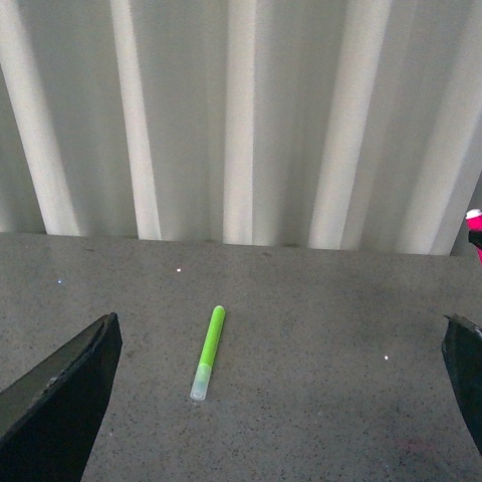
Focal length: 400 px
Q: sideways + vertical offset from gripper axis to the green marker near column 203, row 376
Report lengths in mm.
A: Move 50 mm left and 266 mm down.
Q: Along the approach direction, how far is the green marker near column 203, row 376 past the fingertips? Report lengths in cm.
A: Around 22.6 cm to go.
